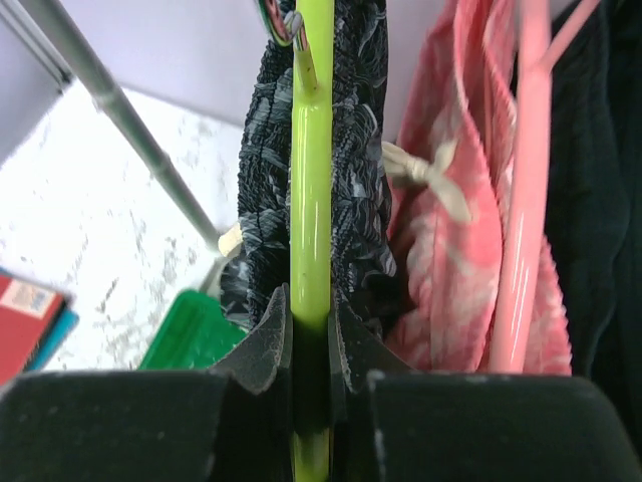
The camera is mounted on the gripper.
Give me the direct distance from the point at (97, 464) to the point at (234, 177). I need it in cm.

69.2

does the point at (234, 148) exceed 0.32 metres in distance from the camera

Yes.

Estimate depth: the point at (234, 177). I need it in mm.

696

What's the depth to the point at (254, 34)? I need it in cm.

53.3

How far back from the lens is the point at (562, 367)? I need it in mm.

157

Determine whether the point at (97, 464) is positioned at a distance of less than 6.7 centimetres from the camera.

Yes.

